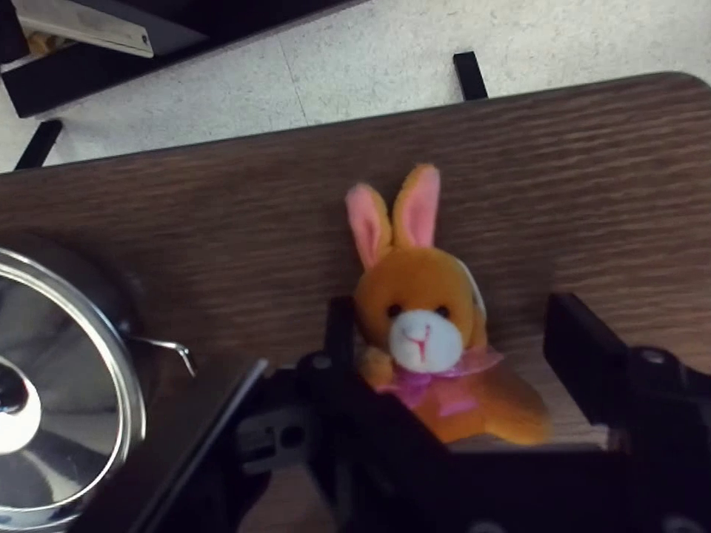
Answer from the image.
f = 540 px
1. Between the spot at pixel [344, 104] and the spot at pixel [144, 161], which is nearer the lens?
spot at pixel [144, 161]
2. If I'm looking through this camera, how far away is the doll? Answer in metres. Just the number.
0.144
3. Where in the image do you see the desk, and how far from the camera (in metres)?
[601, 185], 0.165 meters
4. I want to know how far the pot is from the camera. Answer in metres. Just the number.
0.166
